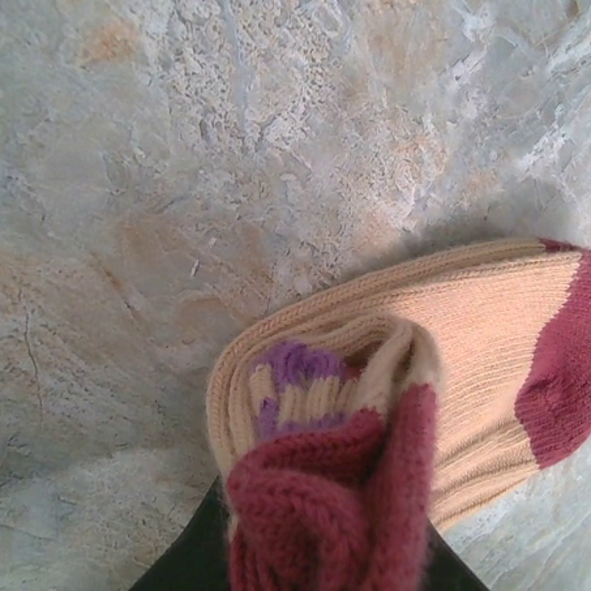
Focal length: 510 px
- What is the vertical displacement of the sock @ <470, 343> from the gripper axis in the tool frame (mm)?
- Up by 4 millimetres
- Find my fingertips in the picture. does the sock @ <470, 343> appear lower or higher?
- Higher
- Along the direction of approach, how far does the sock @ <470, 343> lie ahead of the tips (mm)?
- Roughly 32 millimetres
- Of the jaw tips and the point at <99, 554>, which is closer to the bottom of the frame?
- The point at <99, 554>
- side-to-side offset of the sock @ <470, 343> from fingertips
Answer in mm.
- Right by 39 millimetres
